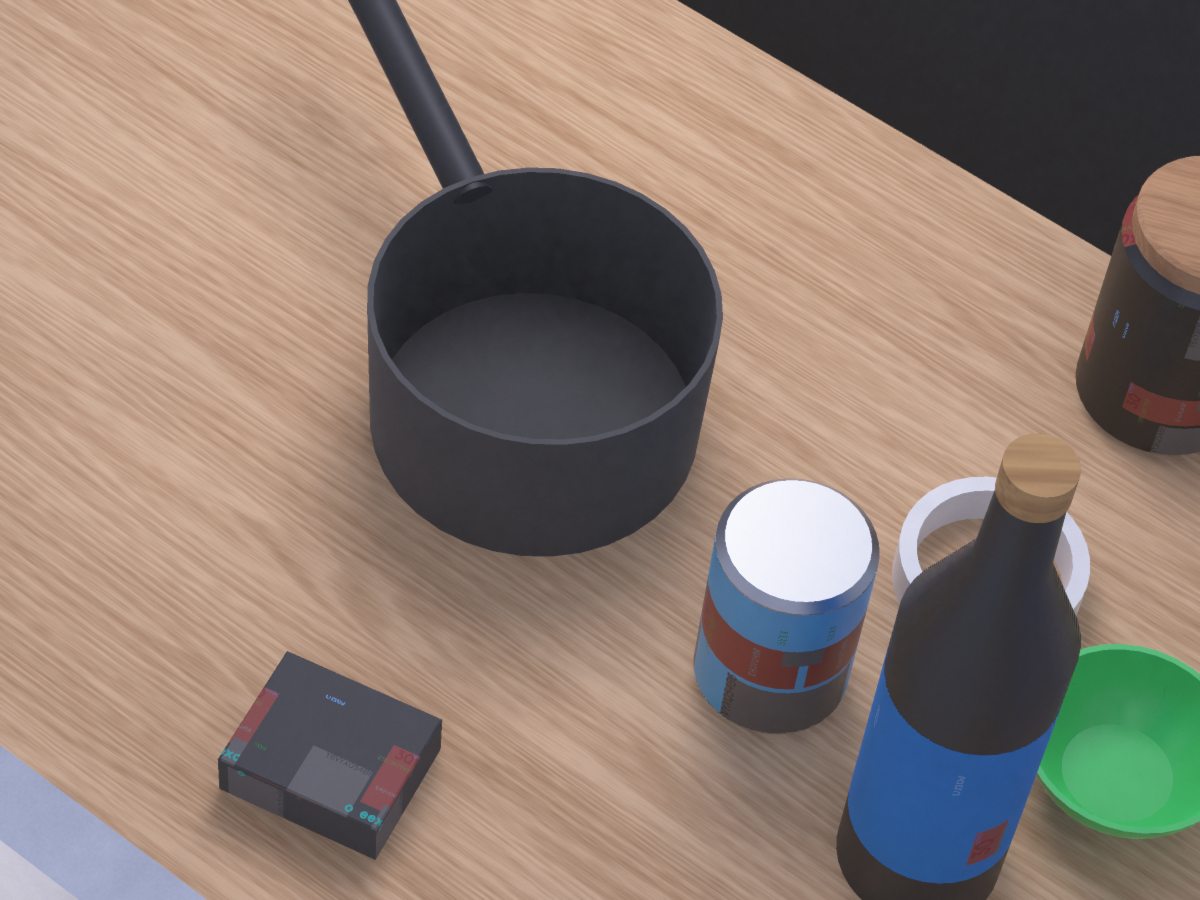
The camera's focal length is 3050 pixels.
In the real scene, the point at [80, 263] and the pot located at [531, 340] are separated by 0.24 m, point to point.
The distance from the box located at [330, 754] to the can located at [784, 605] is 0.22 m.
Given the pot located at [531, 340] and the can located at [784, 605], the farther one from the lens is the pot.
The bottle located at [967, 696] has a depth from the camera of 1.23 m.
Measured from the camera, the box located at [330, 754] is 1.38 m away.
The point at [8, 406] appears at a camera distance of 1.51 m.
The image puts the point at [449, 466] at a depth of 1.44 m.
